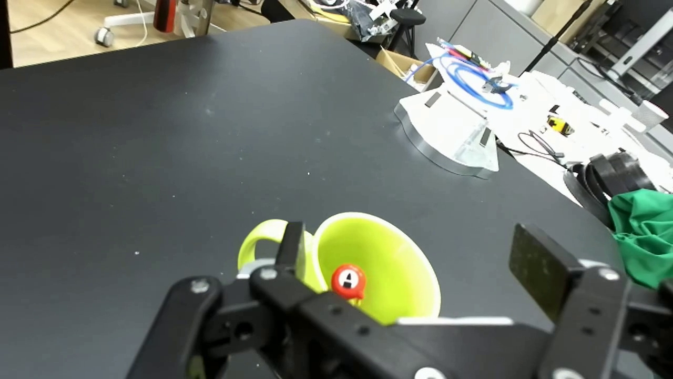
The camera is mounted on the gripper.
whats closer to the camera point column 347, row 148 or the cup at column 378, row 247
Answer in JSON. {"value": "cup at column 378, row 247"}
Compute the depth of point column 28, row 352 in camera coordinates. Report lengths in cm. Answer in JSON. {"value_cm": 21}
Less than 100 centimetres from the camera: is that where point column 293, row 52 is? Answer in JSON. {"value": true}
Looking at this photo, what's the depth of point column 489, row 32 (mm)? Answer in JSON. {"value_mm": 2422}
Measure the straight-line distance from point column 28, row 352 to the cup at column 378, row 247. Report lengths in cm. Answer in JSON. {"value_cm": 21}
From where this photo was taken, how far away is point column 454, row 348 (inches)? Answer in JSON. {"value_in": 3}
